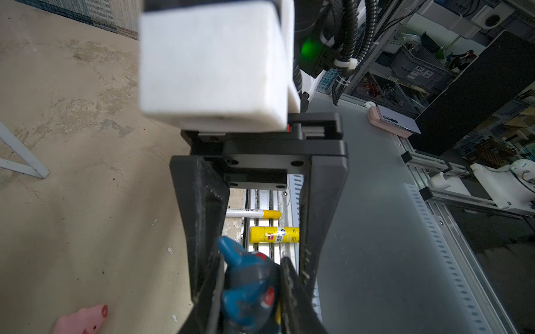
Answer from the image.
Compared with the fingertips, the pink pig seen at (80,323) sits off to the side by 189 millimeters left.
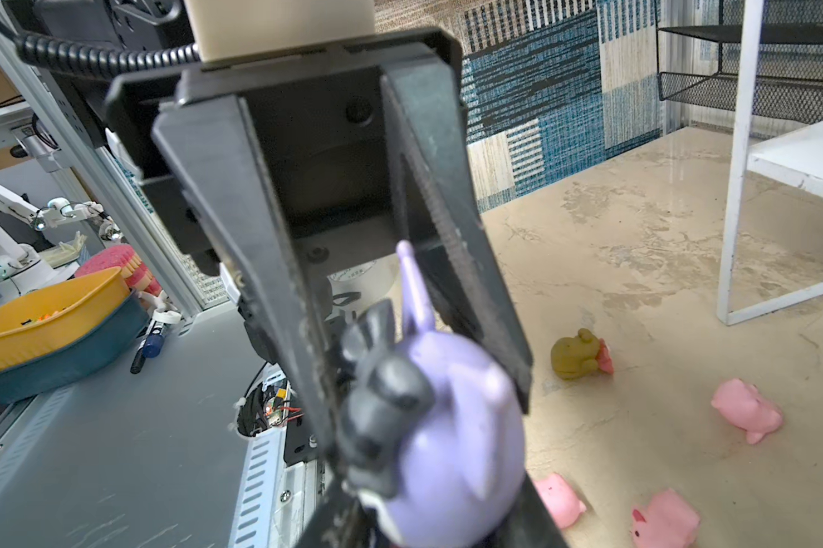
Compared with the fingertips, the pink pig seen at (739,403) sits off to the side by 220 millimeters right.
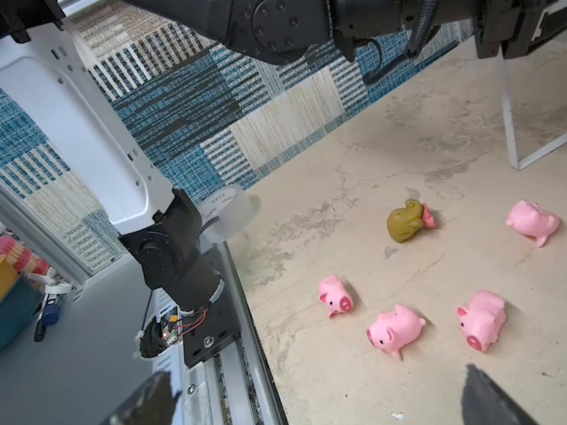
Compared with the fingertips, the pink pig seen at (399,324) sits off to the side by 73 millimeters right.
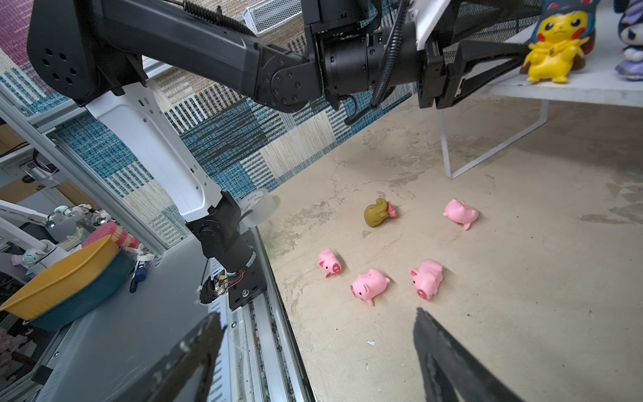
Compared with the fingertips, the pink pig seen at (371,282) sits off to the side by 73 millimeters right.
